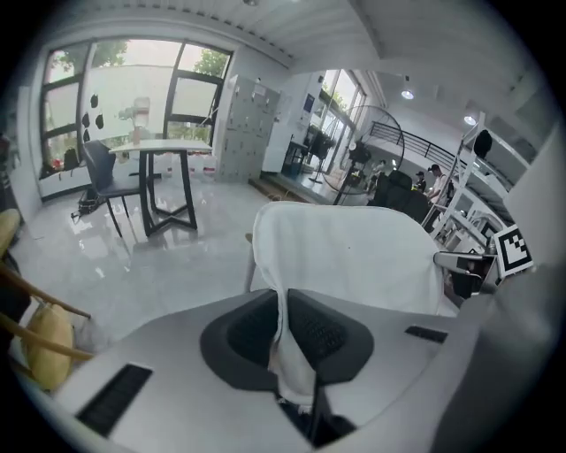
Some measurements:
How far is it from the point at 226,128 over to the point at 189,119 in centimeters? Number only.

99

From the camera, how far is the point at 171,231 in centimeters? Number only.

109

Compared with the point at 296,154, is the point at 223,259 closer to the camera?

Yes.

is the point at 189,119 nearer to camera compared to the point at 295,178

Yes.

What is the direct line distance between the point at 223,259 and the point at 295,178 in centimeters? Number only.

265

